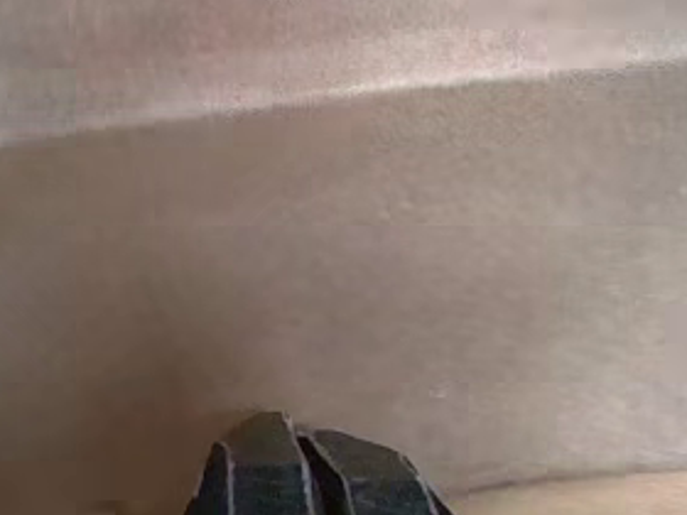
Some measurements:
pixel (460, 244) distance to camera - 12.2cm.
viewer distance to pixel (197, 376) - 10.6cm.
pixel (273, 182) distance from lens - 12.6cm.
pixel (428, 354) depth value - 11.2cm.
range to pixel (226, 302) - 11.3cm.
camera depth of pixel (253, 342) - 11.0cm.
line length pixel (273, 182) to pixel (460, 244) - 2.5cm.
